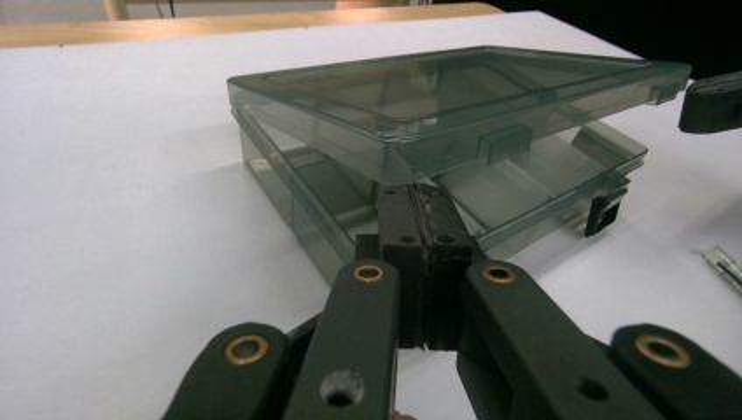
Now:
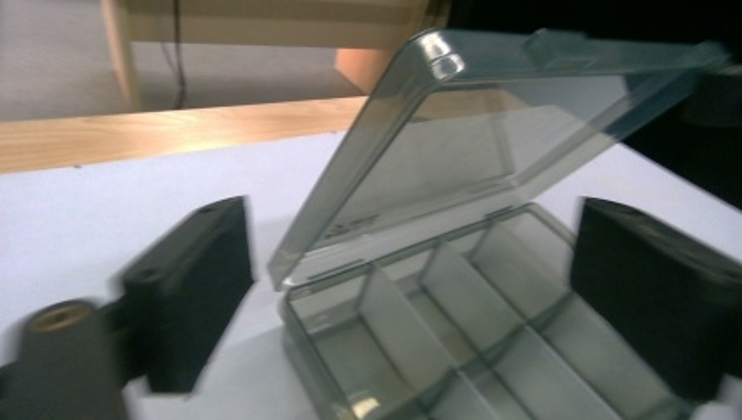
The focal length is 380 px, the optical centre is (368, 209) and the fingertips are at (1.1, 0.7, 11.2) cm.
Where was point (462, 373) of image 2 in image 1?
[392, 147]
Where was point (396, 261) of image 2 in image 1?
[352, 86]
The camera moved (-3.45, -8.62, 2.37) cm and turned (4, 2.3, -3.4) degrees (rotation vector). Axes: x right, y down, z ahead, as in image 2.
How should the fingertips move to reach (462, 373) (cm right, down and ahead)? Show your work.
Match in image 1: (392, 147)
Lens distortion: small
Without the rotation = (392, 147) rotated by (-4, -2.3, 3.4) degrees = (379, 175)
Shift in y = 175 - 373 = -198 px
Pixels from centre = 175 - 209 = -34 px
Depth = (focal length · move down - pixels from centre · move ahead) / shift = (380 · (-8.62) - (-34) · 2.37) / (-198) = (-3275.6 - (-80.58)) / (-198) = -3195.02 / (-198) = 16.1 cm
Right of the camera = (x - centre x) · depth / focal length = (462 - 368) · 16.1 / 380 = 4.0 cm
Down from the camera = (y - centre y) · depth / focal length = (373 - 209) · 16.1 / 380 = 6.9 cm
From the fingertips = (right, down, depth) - fingertips = (4.0, 6.9, 16.1) - (1.1, 0.7, 11.2) = (2.9, 6.2, 4.9) cm
Between the fingers? no
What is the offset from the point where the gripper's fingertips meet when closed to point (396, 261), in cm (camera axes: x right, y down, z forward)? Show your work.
Match in image 1: (352, 86)
Lens distortion: small
Without the rotation = (352, 86) rotated by (-4, -2.3, 3.4) degrees = (344, 113)
Shift in y = 113 - 261 = -148 px
Pixels from centre = 113 - 209 = -96 px
Depth = (focal length · move down - pixels from centre · move ahead) / shift = (380 · (-8.62) - (-96) · 2.37) / (-148) = (-3275.6 - (-227.52)) / (-148) = -3048.08 / (-148) = 20.6 cm
Right of the camera = (x - centre x) · depth / focal length = (396 - 368) · 20.6 / 380 = 1.5 cm
Down from the camera = (y - centre y) · depth / focal length = (261 - 209) · 20.6 / 380 = 2.8 cm
From the fingertips = (right, down, depth) - fingertips = (1.5, 2.8, 20.6) - (1.1, 0.7, 11.2) = (0.4, 2.1, 9.4) cm
Between the fingers? no
